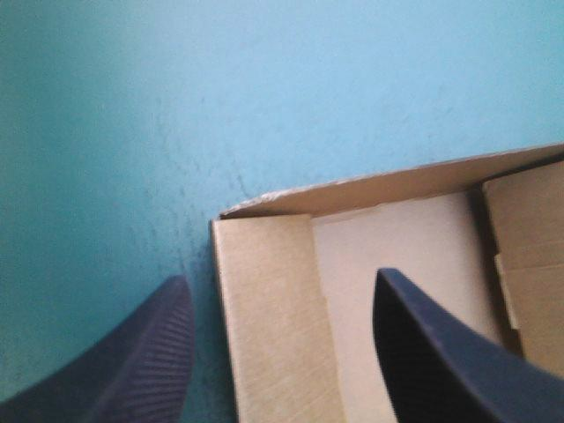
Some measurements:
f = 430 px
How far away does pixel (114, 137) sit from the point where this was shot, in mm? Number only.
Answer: 356
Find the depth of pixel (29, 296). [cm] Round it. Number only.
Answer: 32
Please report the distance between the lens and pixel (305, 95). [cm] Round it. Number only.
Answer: 39
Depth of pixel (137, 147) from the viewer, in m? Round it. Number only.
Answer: 0.36
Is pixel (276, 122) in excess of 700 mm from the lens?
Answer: no
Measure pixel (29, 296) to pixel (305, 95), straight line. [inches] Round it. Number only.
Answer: 11
